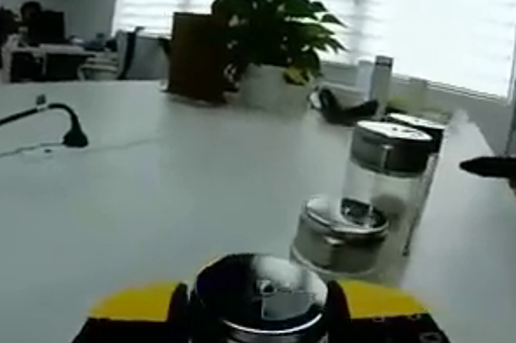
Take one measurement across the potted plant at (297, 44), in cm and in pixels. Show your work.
True size ≈ 31.3 cm
Opposite edges: (227, 54), (336, 40)
Size in pixels = sqrt((336 - 227)^2 + (54 - 40)^2) = 110 px
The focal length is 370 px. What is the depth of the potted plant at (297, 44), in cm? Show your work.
Distance from the camera = focal length * true size / size in pixels = 370 * 31.3 / 110 = 105.3 cm
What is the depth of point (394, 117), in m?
0.316
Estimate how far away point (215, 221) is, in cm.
33.4
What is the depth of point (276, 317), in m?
0.101
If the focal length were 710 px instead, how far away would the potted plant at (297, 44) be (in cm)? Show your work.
Distance from the camera = focal length * true size / size in pixels = 710 * 31.3 / 110 = 202.0 cm
